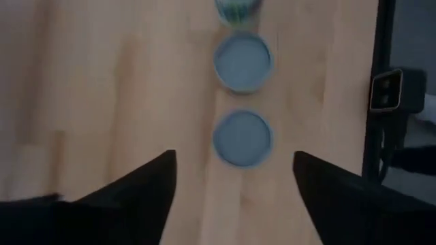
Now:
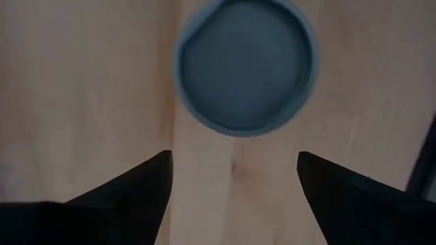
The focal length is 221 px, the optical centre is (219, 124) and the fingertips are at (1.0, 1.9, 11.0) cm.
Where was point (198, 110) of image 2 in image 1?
[222, 157]
